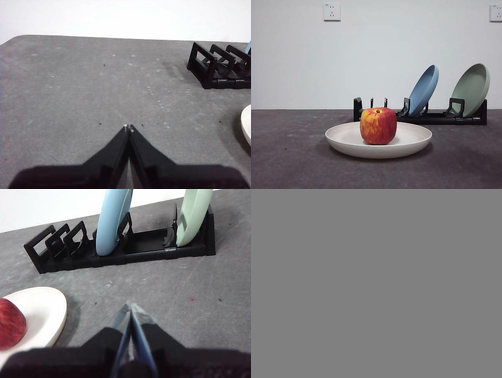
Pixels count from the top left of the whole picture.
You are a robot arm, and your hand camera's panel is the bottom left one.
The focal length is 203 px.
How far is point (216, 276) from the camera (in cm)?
32.7
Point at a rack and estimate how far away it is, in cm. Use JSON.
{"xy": [132, 249], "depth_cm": 47.1}
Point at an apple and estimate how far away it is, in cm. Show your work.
Location: (2, 324)
Opposite edges: (5, 298), (5, 349)
Apparent size = 349 - 298 = 51 px
Real size: about 7.3 cm
Depth = focal length * real size / apparent size = 203 * 7.3 / 51 = 29.1 cm
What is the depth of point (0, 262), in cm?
62.6
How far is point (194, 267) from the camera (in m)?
0.360
